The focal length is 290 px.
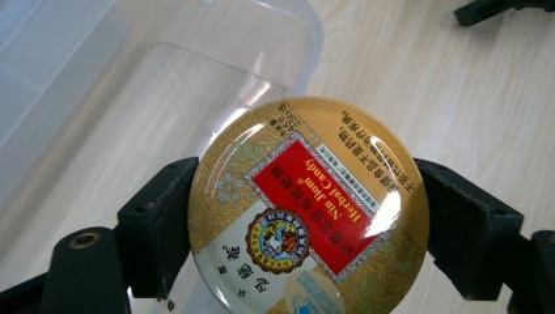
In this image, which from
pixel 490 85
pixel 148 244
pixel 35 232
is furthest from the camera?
pixel 490 85

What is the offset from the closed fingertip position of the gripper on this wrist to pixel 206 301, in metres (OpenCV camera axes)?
(-0.065, 0.105, 0.107)

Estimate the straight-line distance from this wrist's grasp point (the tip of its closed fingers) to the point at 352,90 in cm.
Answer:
18.2

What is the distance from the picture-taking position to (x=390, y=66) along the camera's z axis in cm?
27.6

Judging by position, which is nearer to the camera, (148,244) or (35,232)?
(148,244)

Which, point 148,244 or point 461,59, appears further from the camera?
point 461,59

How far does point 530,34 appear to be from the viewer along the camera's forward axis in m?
0.281

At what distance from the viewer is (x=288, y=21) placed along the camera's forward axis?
29.2 centimetres

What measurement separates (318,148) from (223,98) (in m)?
0.205

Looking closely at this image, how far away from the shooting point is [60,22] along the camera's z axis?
0.978 ft

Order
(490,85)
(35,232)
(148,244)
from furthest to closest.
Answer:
1. (490,85)
2. (35,232)
3. (148,244)

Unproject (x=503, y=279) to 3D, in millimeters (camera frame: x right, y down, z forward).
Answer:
(55, 30, 68)

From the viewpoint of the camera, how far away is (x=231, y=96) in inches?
10.61

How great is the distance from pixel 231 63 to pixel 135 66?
96 millimetres

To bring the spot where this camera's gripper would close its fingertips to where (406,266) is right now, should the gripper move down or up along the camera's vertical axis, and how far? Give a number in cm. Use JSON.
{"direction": "down", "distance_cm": 2.3}

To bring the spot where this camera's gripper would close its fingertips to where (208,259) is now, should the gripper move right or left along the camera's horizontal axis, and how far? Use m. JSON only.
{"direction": "left", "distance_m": 0.028}

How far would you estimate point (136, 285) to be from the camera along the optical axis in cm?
6.9

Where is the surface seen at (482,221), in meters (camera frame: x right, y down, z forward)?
(0.048, 0.015, 0.066)

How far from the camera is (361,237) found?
7.8 centimetres

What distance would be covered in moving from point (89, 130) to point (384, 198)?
0.277 meters

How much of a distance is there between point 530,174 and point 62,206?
40.5 cm

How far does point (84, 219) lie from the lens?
24.0 centimetres

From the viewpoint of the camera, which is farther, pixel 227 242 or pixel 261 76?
pixel 261 76

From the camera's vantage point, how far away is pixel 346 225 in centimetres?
7.8

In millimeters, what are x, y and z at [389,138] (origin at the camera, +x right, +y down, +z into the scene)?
(32, -6, 82)

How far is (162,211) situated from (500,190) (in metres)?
0.277

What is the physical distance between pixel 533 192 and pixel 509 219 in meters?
0.239
